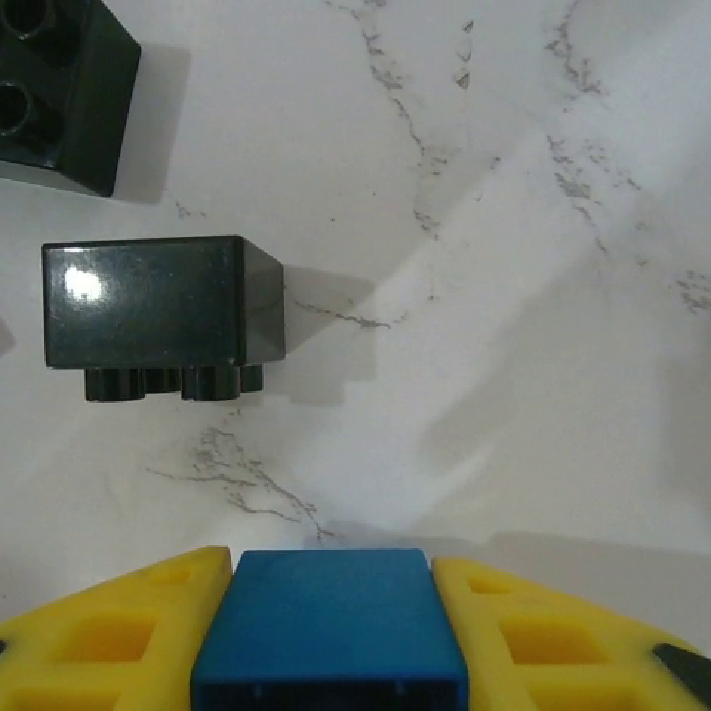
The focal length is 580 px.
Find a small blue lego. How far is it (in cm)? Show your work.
Location: (329, 630)
Edge pixels: (209, 630), (452, 630)
Size in pixels = 452 - 209 = 243 px
Actual size: about 3.1 cm
Depth = focal length * actual size / size in pixels = 580 * 3.1 / 243 = 7.4 cm
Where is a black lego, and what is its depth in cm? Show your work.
Location: (163, 314)
Edge pixels: (161, 239), (167, 392)
Size in pixels = sqrt((167 - 161)^2 + (392 - 239)^2) = 153 px
Actual size: about 2.4 cm
Depth = focal length * actual size / size in pixels = 580 * 2.4 / 153 = 9.1 cm
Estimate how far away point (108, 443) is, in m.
0.120
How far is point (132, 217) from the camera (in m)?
0.118
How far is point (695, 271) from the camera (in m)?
0.106
